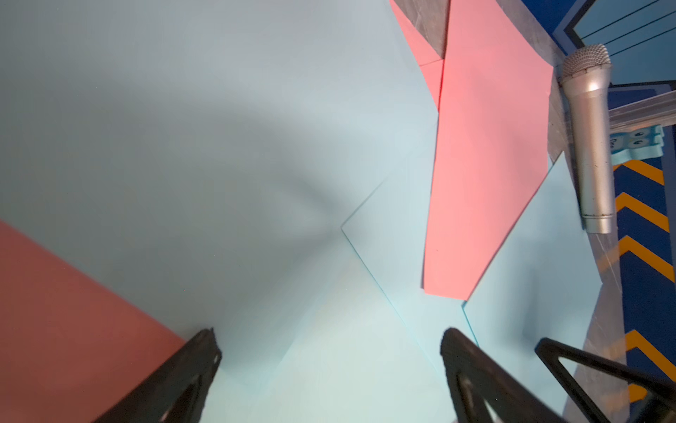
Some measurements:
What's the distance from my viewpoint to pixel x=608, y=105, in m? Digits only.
0.330
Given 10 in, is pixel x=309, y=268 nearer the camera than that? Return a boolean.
true
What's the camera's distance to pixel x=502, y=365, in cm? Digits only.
21.2
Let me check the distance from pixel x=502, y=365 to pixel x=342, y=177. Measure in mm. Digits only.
221
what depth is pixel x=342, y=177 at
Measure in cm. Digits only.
14.2
